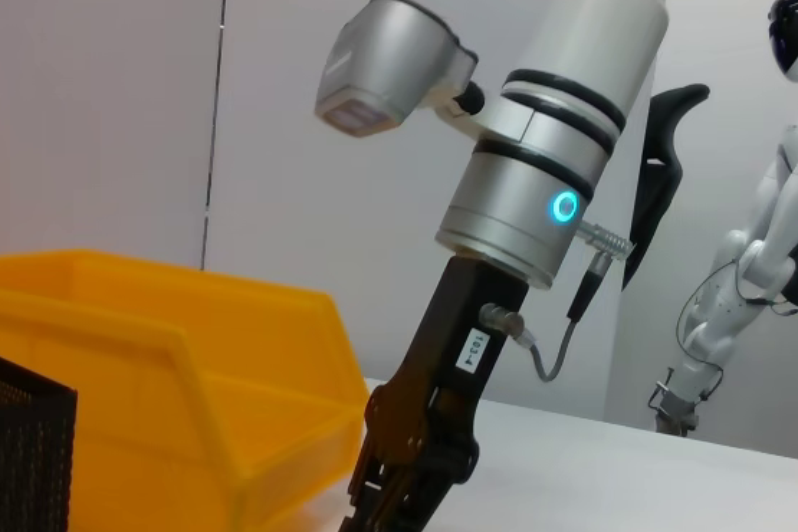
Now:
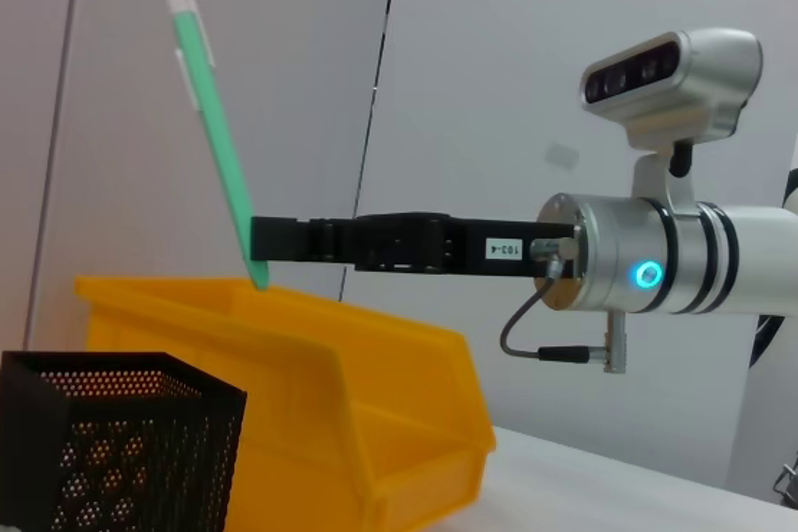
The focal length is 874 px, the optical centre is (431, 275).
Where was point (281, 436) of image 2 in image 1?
[132, 427]
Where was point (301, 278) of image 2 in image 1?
[155, 241]
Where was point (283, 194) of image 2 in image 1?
[126, 152]
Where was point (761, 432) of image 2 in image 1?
[634, 351]
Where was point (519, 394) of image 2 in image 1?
[399, 344]
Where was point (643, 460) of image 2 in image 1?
[525, 399]
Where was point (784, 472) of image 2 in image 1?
[657, 388]
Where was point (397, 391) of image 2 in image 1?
[264, 361]
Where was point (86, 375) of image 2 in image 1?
out of view
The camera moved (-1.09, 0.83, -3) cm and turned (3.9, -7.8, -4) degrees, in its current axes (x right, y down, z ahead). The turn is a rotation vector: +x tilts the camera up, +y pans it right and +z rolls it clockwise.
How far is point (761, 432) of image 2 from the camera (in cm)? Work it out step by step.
Same point in image 1: (634, 351)
Lens distortion: small
Corrected for the turn = (634, 351) rotated by (-3.9, 7.8, 4) degrees = (758, 435)
Shift in x = 758 − 761 = -3 px, too small to triangulate
Depth ≈ 235.4 cm
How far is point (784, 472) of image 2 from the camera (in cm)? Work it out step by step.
Same point in image 1: (657, 388)
Lens distortion: small
Corrected for the turn = (657, 388) rotated by (-3.9, 7.8, 4) degrees = (782, 477)
Shift in y = 477 − 472 = 5 px, too small to triangulate
Depth ≈ 192.9 cm
